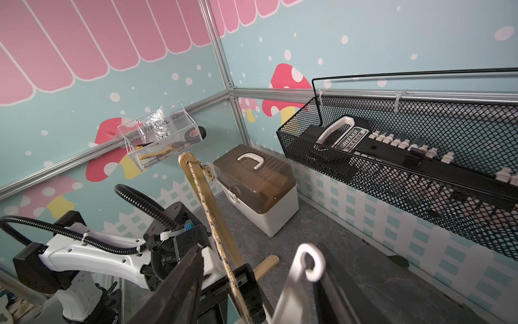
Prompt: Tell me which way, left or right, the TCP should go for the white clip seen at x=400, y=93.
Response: From what I can see, right.

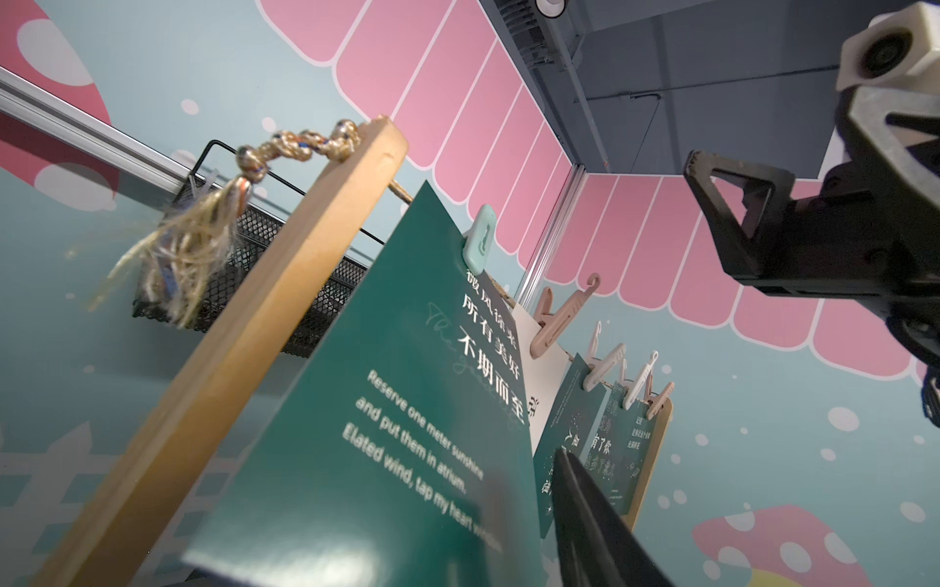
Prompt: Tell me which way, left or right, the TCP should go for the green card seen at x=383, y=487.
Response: From what I can see, left.

